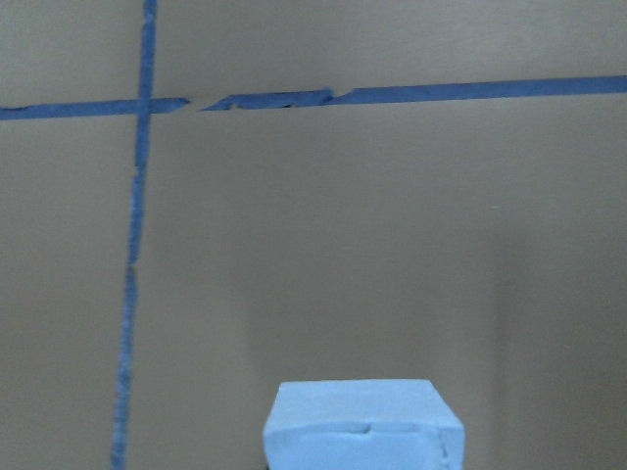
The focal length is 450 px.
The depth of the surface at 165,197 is 10.2 inches.
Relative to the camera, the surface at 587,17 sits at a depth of 9.4 inches.
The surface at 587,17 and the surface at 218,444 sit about 11.9 inches from each other.
